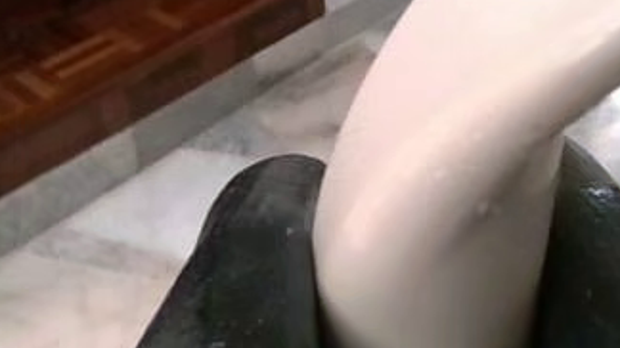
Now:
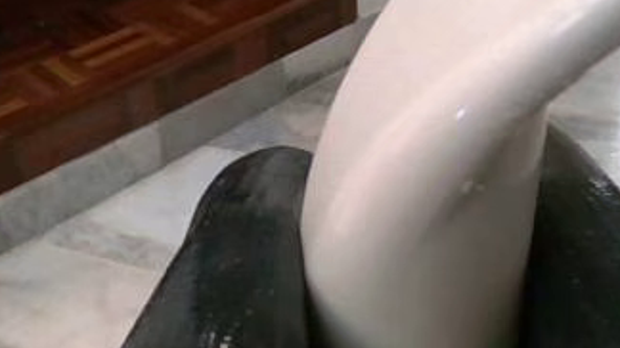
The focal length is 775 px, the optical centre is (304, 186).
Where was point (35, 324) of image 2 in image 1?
[20, 333]
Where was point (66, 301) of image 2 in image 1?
[49, 309]
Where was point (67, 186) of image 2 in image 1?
[46, 196]
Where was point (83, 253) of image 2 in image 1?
[64, 261]
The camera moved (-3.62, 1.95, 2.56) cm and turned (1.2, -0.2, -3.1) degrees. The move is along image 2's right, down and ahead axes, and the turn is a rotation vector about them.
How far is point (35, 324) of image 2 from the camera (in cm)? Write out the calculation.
Match in image 1: (20, 333)
Lens distortion: small
With the camera's turn undone = (20, 333) rotated by (-1.2, 0.2, 3.1) degrees = (14, 334)
Disparity in x = 14 - 35 = -21 px
Pixels from centre = 14 - 304 = -290 px
Depth = (focal length · move right - pixels from centre · move ahead) / disparity = (775 · (-3.62) - (-290) · 2.56) / (-21) = (-2805.5 - (-742.4)) / (-21) = -2063.1 / (-21) = 98.2 cm
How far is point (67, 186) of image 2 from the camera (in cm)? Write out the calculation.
Match in image 1: (46, 196)
Lens distortion: small
With the camera's turn undone = (46, 196) rotated by (-1.2, 0.2, 3.1) degrees = (48, 198)
Disparity in x = 48 - 67 = -19 px
Pixels from centre = 48 - 304 = -256 px
Depth = (focal length · move right - pixels from centre · move ahead) / disparity = (775 · (-3.62) - (-256) · 2.56) / (-19) = (-2805.5 - (-655.36)) / (-19) = -2150.14 / (-19) = 113.2 cm
